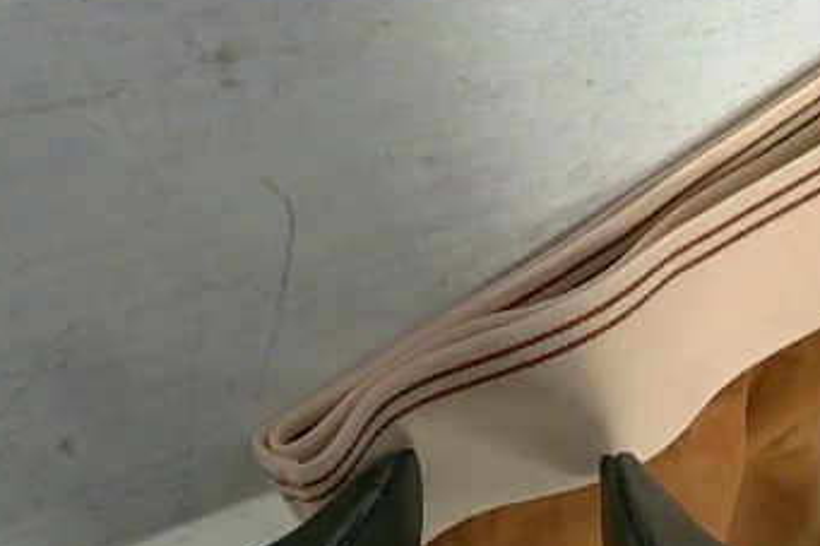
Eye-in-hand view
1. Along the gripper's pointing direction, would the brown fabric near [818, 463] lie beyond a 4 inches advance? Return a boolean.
False
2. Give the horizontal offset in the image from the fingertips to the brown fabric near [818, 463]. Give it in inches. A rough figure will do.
3 right
